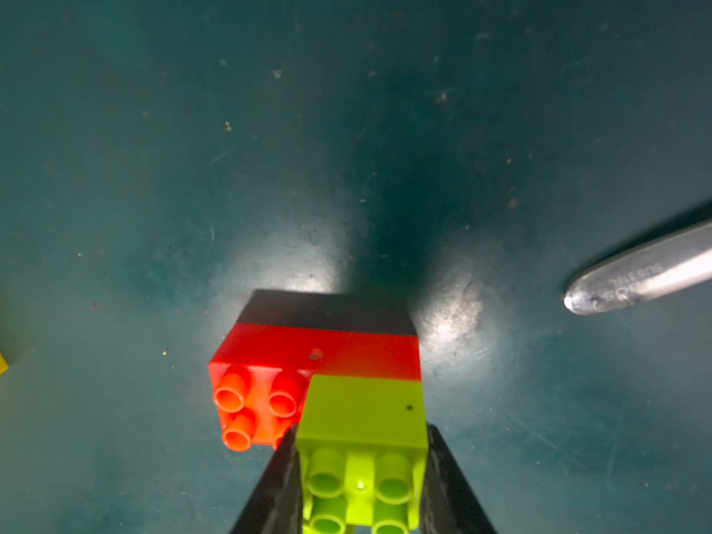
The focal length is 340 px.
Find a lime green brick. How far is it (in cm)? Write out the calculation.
Pixel: (360, 438)
Endpoints: (299, 455), (424, 464)
Size in the image = √((424 − 299)² + (464 − 455)²) = 125 px
Actual size ≈ 3.0 cm
Distance = focal length × actual size / size in the image = 340 × 3.0 / 125 = 8.2 cm
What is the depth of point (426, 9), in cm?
7.5
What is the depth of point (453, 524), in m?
0.07
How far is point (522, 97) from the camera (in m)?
0.08
